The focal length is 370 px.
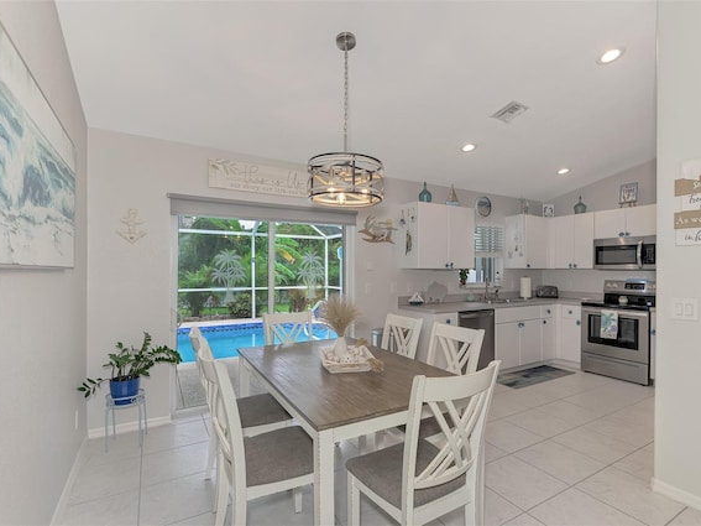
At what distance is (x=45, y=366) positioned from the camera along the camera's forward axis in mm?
1921

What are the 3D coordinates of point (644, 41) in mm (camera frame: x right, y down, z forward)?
(2200, -1653, 2685)

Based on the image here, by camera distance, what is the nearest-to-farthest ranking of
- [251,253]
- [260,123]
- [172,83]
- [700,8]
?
[700,8]
[172,83]
[260,123]
[251,253]

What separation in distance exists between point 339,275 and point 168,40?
2.84 meters

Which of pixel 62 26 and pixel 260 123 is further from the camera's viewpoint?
pixel 260 123

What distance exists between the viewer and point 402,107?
3.22 m

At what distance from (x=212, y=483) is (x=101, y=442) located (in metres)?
1.22

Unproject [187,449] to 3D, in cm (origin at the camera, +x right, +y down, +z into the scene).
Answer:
(-122, 141, 287)

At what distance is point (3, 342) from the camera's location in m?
1.40

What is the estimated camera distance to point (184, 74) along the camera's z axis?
2.64 metres

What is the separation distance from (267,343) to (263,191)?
4.95ft

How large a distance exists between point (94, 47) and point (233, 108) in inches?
36.2

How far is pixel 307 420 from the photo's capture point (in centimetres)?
152

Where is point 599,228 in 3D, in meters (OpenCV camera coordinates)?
(3.39, -0.47, 4.93)

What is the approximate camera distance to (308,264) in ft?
15.2

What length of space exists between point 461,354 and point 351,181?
4.38ft

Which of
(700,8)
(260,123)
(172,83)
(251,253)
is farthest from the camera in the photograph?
(251,253)

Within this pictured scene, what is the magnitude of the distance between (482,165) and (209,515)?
14.1ft

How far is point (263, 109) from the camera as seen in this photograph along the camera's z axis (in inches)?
122

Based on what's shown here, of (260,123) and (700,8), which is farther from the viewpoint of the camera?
(260,123)

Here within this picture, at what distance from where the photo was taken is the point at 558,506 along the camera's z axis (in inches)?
81.9

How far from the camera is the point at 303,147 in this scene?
3.68 meters

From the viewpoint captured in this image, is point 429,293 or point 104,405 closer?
point 104,405
